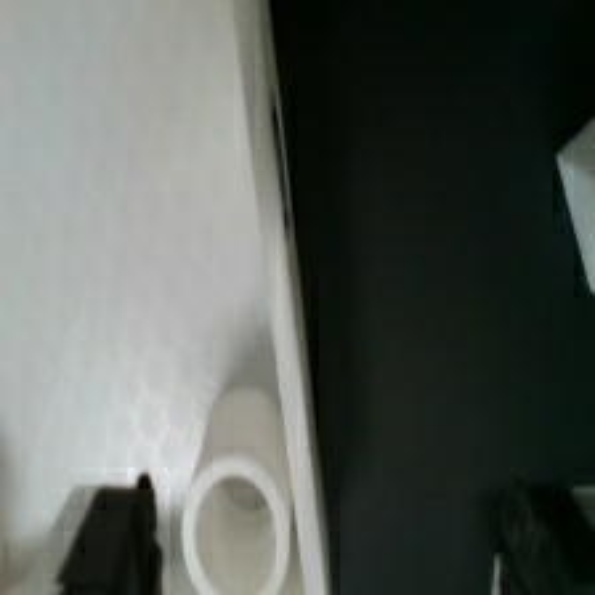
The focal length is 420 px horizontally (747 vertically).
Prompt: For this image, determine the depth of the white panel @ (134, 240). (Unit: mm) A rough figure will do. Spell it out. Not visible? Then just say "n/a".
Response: One hundred forty-three millimetres

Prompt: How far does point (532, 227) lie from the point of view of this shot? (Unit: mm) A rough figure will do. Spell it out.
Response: One hundred forty millimetres

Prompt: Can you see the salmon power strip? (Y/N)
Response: N

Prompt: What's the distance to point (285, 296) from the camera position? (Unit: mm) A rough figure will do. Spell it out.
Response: One hundred fifteen millimetres

